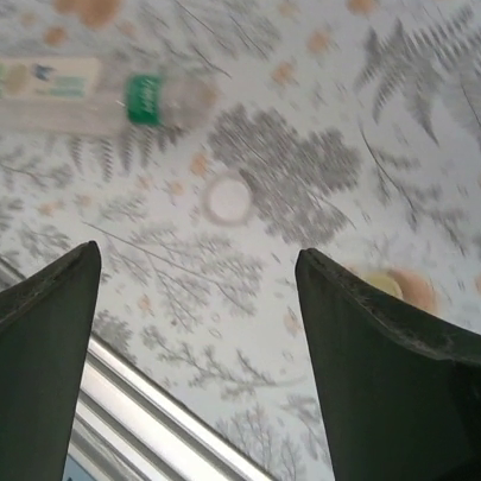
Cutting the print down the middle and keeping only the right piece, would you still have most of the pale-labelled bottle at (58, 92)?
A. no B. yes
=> A
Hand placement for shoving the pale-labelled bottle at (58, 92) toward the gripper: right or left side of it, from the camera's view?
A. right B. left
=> B
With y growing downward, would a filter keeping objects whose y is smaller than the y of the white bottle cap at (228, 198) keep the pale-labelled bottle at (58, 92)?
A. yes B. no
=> A
